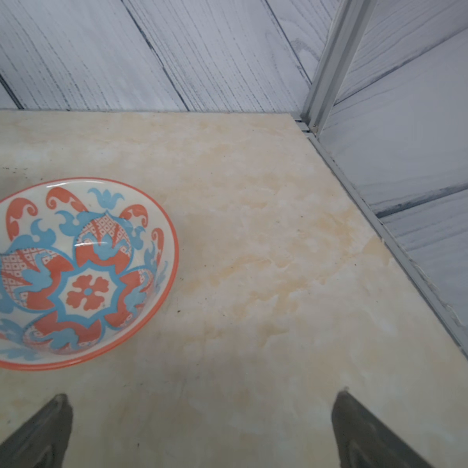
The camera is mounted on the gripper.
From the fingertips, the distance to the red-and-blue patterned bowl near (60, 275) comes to 13 cm.
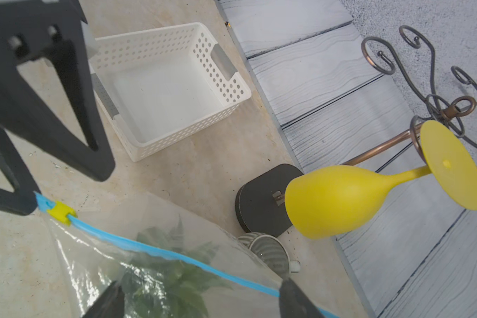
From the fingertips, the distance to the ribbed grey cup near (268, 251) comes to 32 cm.
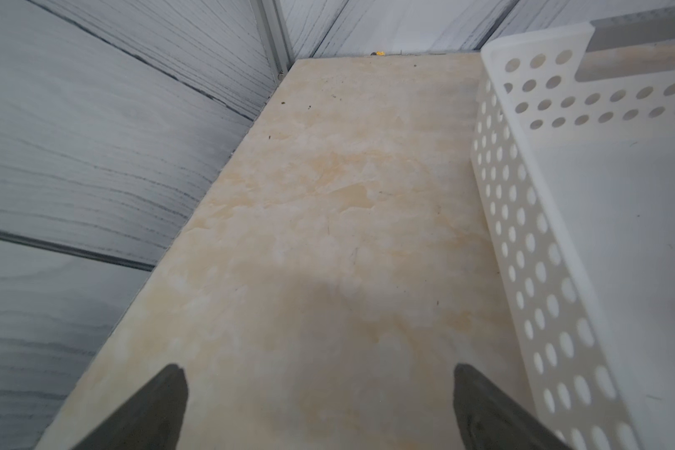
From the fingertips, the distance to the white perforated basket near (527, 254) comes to 12 cm.
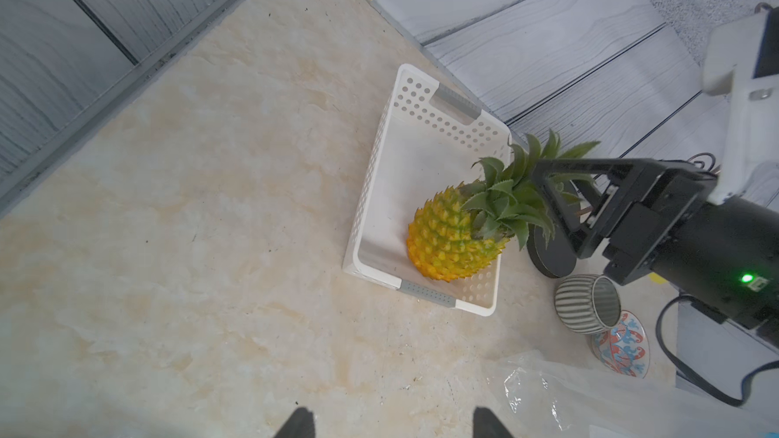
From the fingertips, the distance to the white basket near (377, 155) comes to 31 cm.
